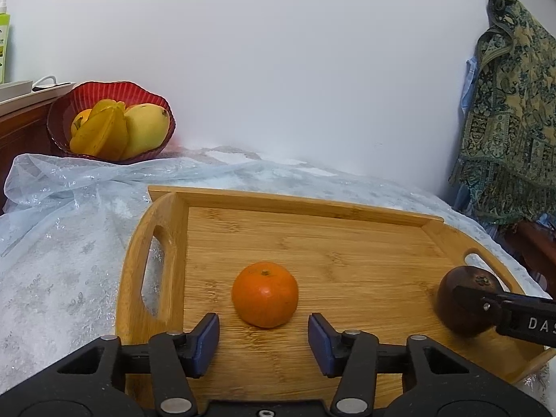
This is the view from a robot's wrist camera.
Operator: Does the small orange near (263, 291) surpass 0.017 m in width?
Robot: Yes.
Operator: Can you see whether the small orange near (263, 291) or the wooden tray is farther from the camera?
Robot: The wooden tray.
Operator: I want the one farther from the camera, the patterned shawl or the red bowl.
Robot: The patterned shawl.
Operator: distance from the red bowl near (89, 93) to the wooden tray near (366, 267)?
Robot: About 0.516 m.
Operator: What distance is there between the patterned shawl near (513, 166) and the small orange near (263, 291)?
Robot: About 0.784 m.
